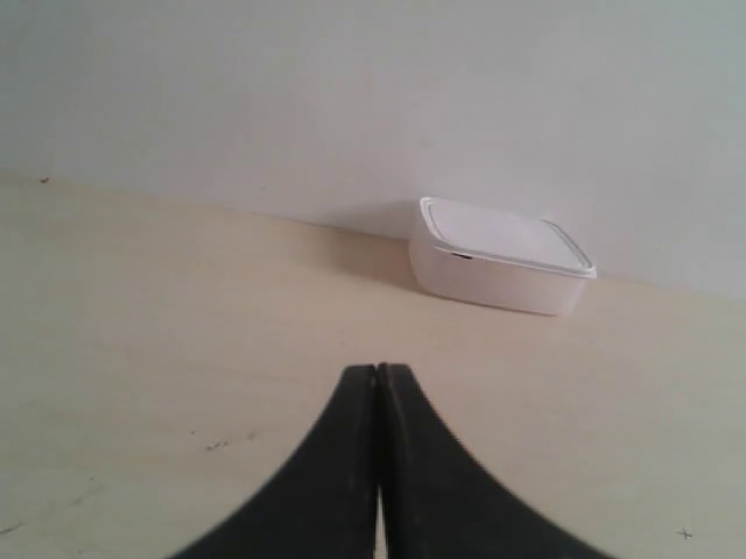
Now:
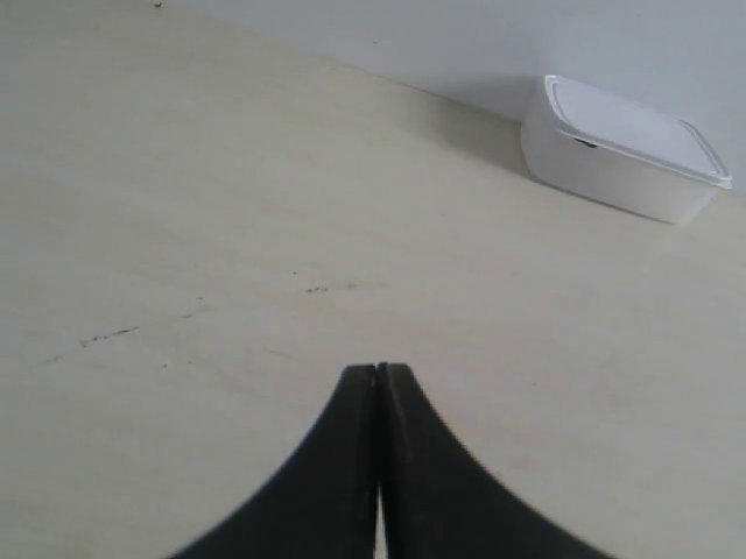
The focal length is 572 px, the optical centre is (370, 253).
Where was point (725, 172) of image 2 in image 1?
[589, 264]
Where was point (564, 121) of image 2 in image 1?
[441, 239]
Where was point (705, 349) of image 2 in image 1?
[602, 434]
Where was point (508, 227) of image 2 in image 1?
[406, 344]
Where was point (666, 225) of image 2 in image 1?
[550, 318]
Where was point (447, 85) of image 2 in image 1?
[335, 216]
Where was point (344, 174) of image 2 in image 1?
[240, 317]
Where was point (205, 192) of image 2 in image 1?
[94, 361]
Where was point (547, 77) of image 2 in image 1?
[422, 200]
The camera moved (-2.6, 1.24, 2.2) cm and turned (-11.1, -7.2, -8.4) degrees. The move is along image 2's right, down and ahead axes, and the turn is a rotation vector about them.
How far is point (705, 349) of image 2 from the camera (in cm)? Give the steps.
In image 1: (602, 434)
Lens distortion: small
Without the rotation = (602, 434) rotated by (11.1, 7.2, 8.4) degrees = (655, 362)
Disparity in x = 655 - 705 = -50 px
Pixels from centre = 655 - 370 = 285 px
Depth = (focal length * move right - pixels from centre * move ahead) / disparity = (572 * (-2.6) - 285 * 2.2) / (-50) = (-1487.2 - 627) / (-50) = -2114.2 / (-50) = 42.3 cm
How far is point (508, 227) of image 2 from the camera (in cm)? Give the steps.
In image 1: (406, 344)
Lens distortion: small
Without the rotation = (406, 344) rotated by (11.1, 7.2, 8.4) degrees = (472, 243)
Disparity in x = 472 - 508 = -36 px
Pixels from centre = 472 - 370 = 102 px
Depth = (focal length * move right - pixels from centre * move ahead) / disparity = (572 * (-2.6) - 102 * 2.2) / (-36) = (-1487.2 - 224.4) / (-36) = -1711.6 / (-36) = 47.5 cm
